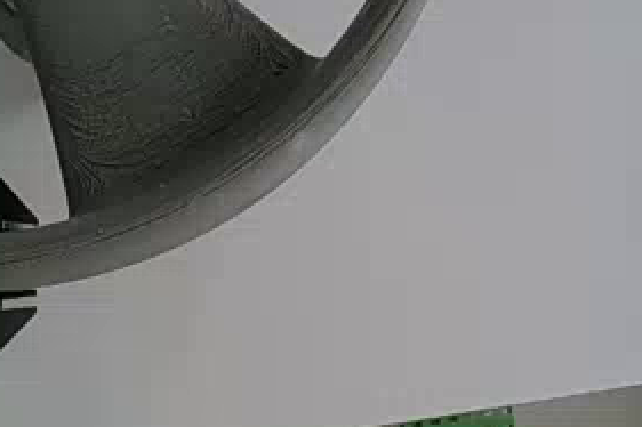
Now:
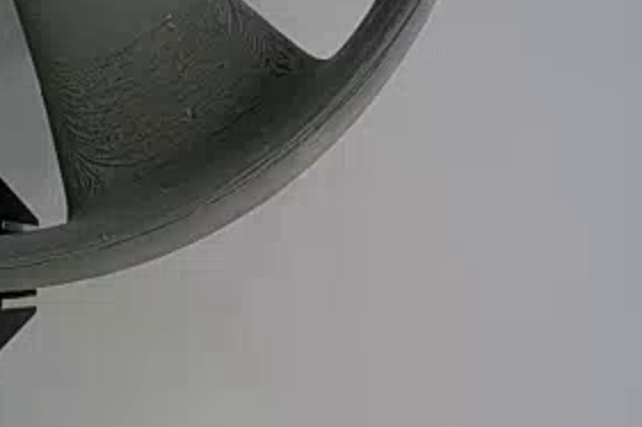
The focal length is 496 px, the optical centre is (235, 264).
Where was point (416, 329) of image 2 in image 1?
[332, 318]
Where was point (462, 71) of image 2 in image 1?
[369, 125]
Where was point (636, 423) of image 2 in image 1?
[490, 385]
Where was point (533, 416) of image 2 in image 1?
[416, 381]
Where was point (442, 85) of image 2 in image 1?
[353, 136]
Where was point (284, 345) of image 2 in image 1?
[233, 330]
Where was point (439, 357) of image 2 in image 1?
[349, 338]
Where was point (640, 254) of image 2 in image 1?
[497, 263]
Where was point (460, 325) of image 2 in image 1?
[364, 315]
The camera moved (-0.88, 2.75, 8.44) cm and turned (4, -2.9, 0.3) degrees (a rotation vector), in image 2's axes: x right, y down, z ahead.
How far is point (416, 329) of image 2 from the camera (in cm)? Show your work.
Same point in image 1: (332, 318)
Lens distortion: small
With the camera's turn undone = (332, 318) rotated by (-4, 2.9, -0.3) degrees = (360, 354)
Shift in x = 360 − 416 = -56 px
Pixels from centre = 360 − 235 = 125 px
Depth = (focal length × move right − pixels from centre × move ahead) / shift = (496 × (-0.88) − 125 × 8.44) / (-56) = (-436.48 − 1055) / (-56) = -1491.48 / (-56) = 26.6 cm
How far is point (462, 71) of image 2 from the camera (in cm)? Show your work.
Same point in image 1: (369, 125)
Lens distortion: small
With the camera's turn undone = (369, 125) rotated by (-4, 2.9, -0.3) degrees = (393, 159)
Shift in y = 159 − 71 = 88 px
Pixels from centre = 159 − 264 = -105 px
Depth = (focal length × move down − pixels from centre × move ahead) / shift = (496 × 2.75 − (-105) × 8.44) / 88 = (1364 − (-886.2)) / 88 = 2250.2 / 88 = 25.6 cm
